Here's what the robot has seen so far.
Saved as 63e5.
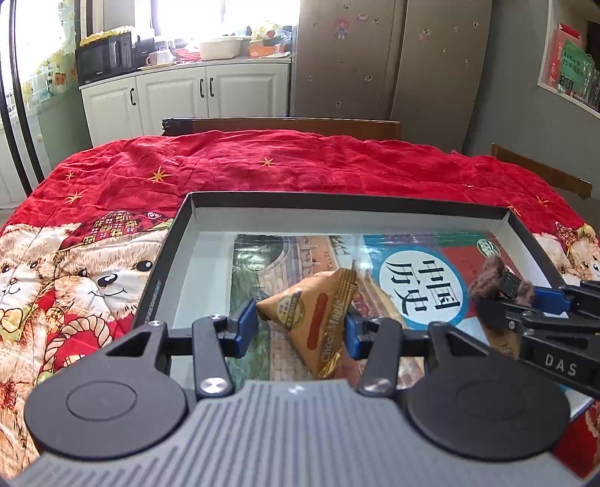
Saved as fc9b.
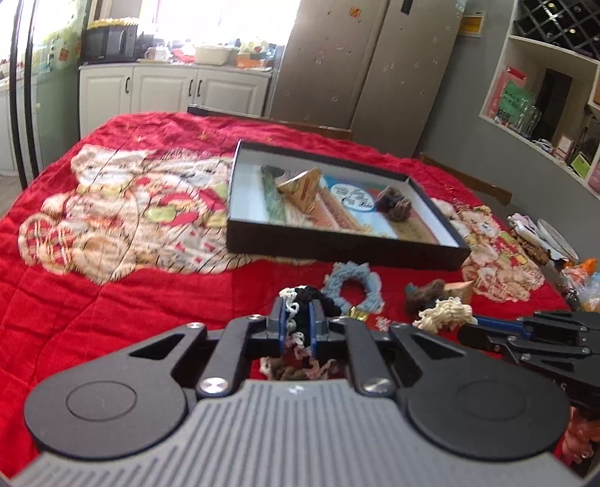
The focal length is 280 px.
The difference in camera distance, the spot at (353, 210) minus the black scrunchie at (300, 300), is 246 mm.
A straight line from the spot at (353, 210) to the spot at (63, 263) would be 367 mm long.
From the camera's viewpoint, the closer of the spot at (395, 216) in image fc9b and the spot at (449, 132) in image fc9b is the spot at (395, 216) in image fc9b.
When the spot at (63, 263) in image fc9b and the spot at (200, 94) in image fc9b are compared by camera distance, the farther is the spot at (200, 94) in image fc9b.
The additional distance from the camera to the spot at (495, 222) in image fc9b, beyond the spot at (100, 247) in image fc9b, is 308 mm.
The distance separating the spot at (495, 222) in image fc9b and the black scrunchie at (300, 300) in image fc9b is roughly 609 mm.
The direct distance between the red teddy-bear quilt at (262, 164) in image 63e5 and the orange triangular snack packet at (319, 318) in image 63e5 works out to 233 mm.
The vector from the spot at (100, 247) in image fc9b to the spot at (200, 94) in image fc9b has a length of 1628 mm.
